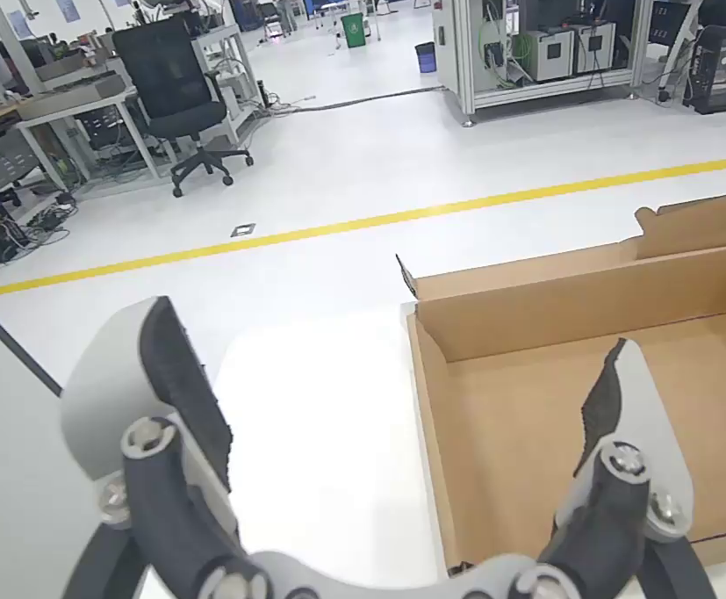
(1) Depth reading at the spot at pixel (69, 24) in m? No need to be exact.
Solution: 3.9
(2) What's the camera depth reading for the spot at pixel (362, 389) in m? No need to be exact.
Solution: 0.4
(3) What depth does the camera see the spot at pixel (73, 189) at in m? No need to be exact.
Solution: 3.7
